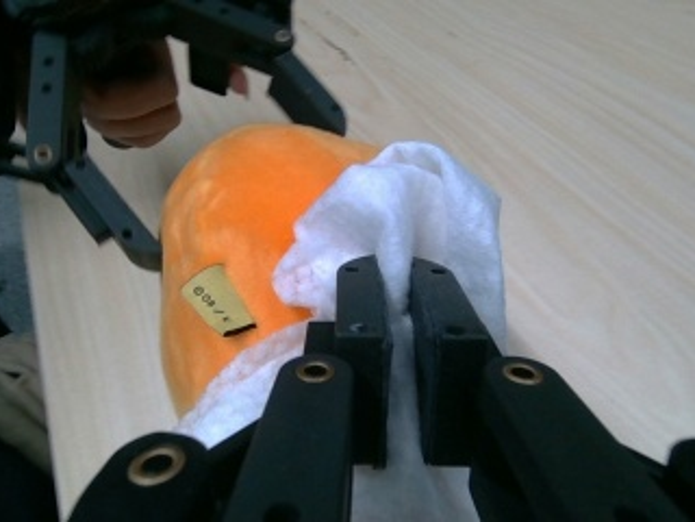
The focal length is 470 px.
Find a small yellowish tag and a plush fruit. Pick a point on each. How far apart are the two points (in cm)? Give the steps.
Small yellowish tag: at (218, 301), depth ~ 11.2 cm
Plush fruit: at (231, 216), depth ~ 12.8 cm
Difference in the image plane ~ 2.2 cm
Depth difference = 12.8 - 11.2 = 1.6 cm
Distance = sqrt(difference in the image plane**2 + depth difference**2) = sqrt(2.2**2 + 1.6**2) = 2.7 cm
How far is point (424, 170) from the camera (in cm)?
12.8
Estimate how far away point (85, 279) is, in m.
0.269
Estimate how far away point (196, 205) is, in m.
0.140
